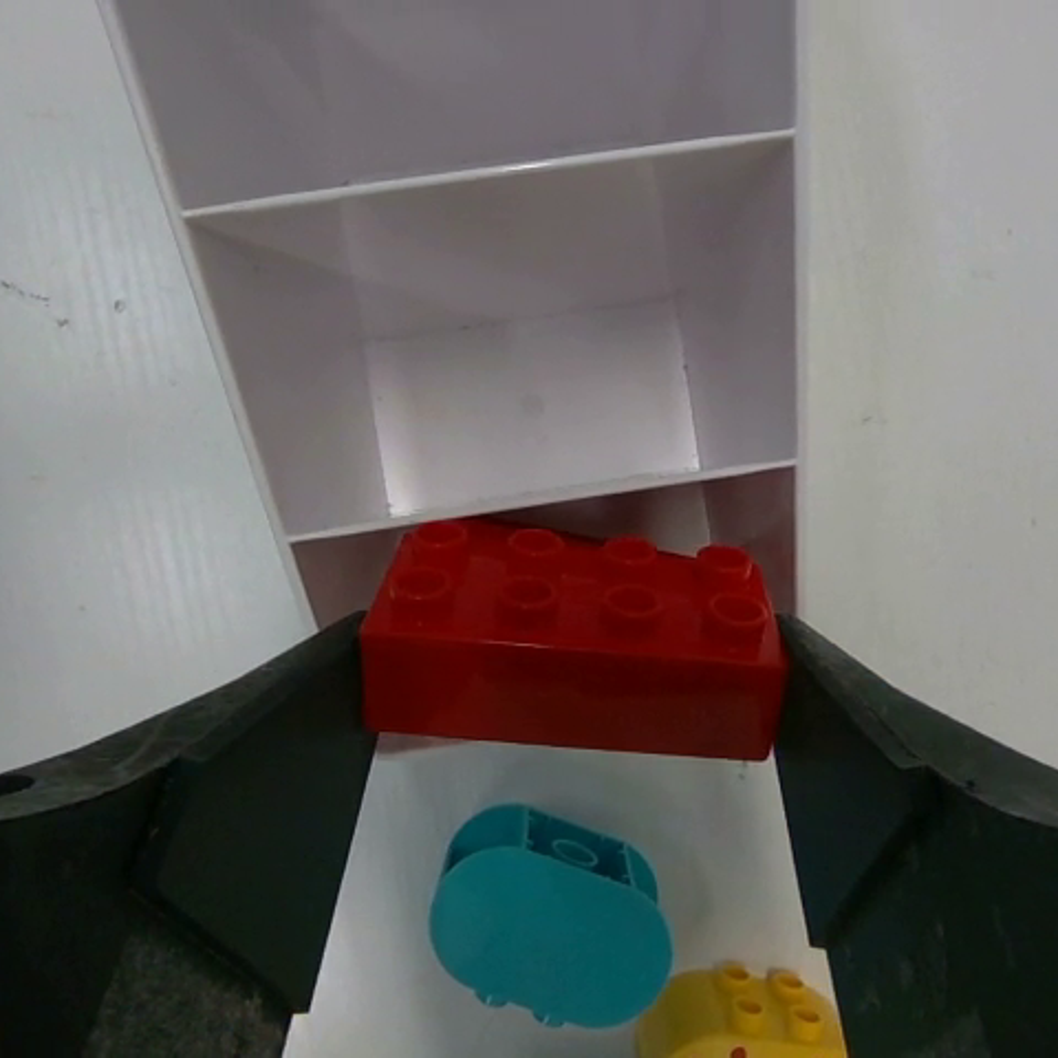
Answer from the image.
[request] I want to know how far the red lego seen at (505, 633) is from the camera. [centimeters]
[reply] 12.7
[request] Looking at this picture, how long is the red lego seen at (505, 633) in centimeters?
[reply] 6.2
